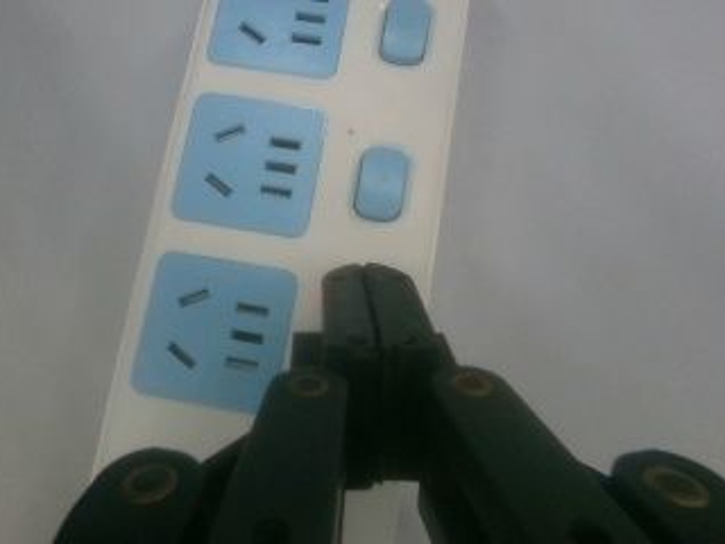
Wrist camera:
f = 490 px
Input: Tell me how far into the scene the spot at x=549, y=87 sits, measured from the camera.
Output: 16.1 centimeters
Input: Distance of the power strip @ x=180, y=227 relative to the spot at x=399, y=245?
Output: 5.3 centimeters
Input: the power strip @ x=180, y=227 vs the spot at x=506, y=209, which is further away
Output: the spot at x=506, y=209
